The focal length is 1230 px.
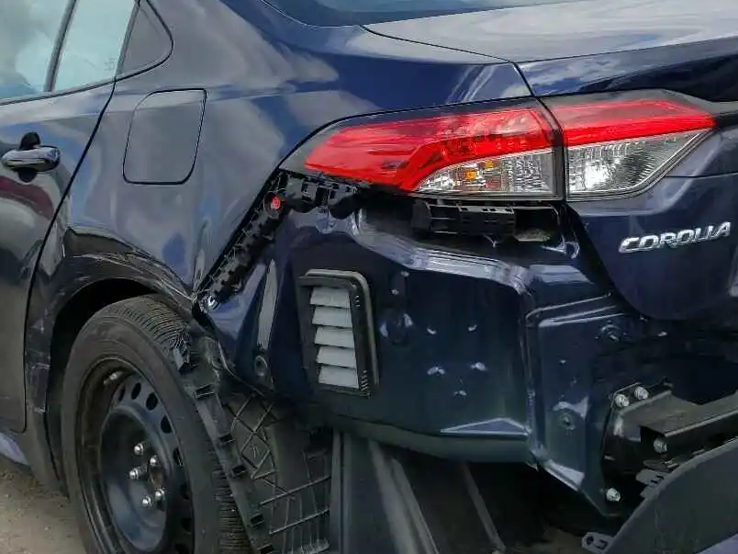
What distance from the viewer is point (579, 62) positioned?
205 cm

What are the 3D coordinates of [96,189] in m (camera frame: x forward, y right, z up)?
(2.75, -0.61, 0.20)

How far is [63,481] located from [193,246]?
3.32ft

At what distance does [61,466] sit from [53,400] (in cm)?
17

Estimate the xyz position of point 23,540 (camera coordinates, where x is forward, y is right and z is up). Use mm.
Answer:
(3515, -964, -733)

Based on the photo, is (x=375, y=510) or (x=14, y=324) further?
(x=14, y=324)

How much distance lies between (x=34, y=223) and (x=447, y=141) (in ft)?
4.36

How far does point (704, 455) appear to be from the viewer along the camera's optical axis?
204 centimetres

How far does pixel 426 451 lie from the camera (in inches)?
85.1

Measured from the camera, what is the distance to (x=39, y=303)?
2993mm

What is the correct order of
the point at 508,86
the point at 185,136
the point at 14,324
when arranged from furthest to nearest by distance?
the point at 14,324
the point at 185,136
the point at 508,86

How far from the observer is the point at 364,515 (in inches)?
90.9

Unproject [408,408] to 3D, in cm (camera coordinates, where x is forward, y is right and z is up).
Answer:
(213, 7, -23)

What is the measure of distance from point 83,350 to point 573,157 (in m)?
1.31

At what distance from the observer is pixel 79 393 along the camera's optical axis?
287 centimetres

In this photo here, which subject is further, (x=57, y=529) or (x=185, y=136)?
(x=57, y=529)

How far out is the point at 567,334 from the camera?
2025mm

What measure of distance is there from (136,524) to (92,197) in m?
0.75

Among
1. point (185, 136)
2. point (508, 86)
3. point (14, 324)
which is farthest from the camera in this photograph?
point (14, 324)

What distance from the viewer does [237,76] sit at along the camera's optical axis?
2.43 meters

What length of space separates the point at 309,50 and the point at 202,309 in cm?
55

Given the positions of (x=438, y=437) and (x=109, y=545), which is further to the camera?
(x=109, y=545)

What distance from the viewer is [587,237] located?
2.02 meters
